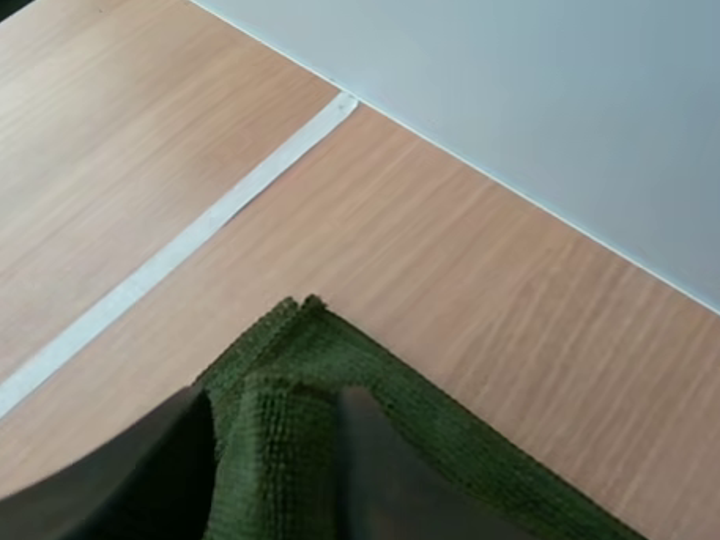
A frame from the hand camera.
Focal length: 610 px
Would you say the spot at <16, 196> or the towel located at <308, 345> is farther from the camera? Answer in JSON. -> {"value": "spot at <16, 196>"}
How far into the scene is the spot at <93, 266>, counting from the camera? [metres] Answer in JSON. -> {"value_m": 0.236}
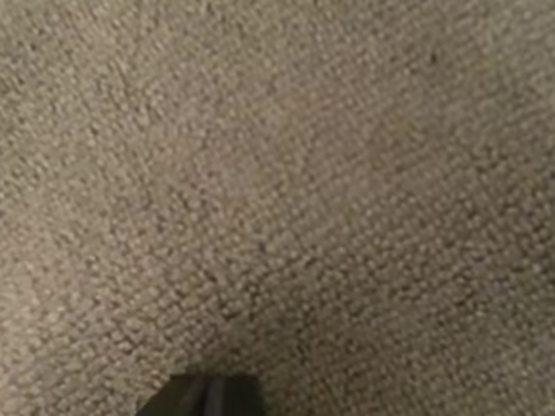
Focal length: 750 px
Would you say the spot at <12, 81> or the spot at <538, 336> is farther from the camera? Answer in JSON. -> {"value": "spot at <12, 81>"}
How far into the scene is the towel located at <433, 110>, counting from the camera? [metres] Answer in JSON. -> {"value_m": 0.160}
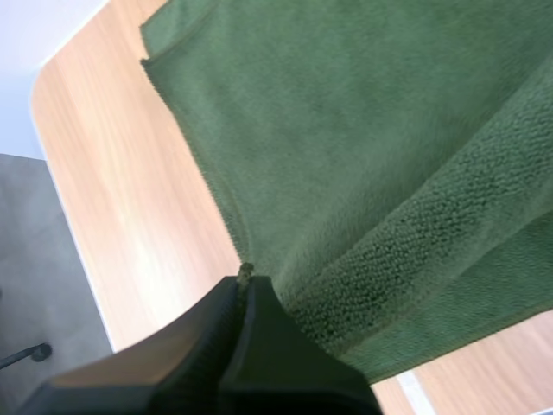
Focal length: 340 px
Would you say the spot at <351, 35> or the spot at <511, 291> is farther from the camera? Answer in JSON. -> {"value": "spot at <351, 35>"}
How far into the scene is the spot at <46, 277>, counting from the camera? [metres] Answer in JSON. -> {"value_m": 1.339}
